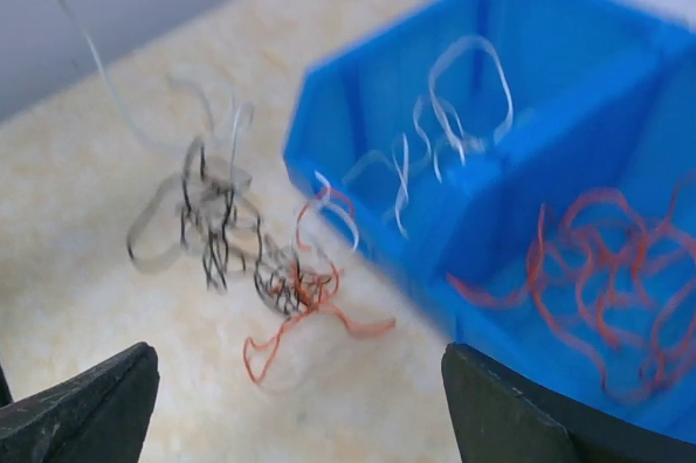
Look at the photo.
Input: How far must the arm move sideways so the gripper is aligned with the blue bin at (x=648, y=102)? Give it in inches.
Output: right: 8.9 in
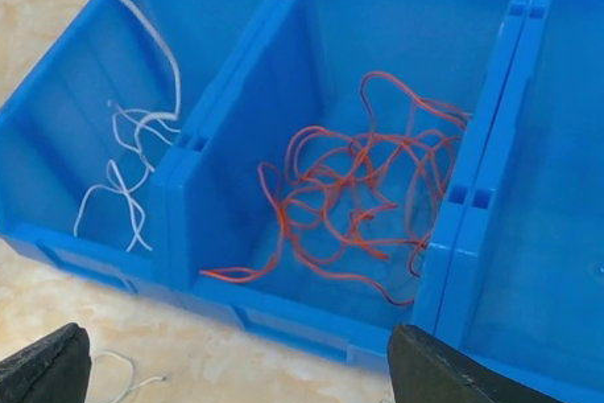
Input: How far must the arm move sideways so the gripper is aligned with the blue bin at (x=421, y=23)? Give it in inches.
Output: right: 4.5 in
